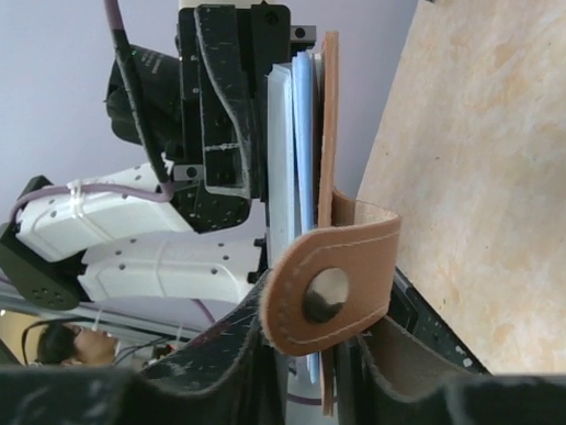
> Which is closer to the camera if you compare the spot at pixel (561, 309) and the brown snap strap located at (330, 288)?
the brown snap strap located at (330, 288)
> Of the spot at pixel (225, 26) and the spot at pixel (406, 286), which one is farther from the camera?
the spot at pixel (406, 286)
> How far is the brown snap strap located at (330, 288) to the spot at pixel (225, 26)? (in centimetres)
20.4 cm
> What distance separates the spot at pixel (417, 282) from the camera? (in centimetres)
48.3 cm
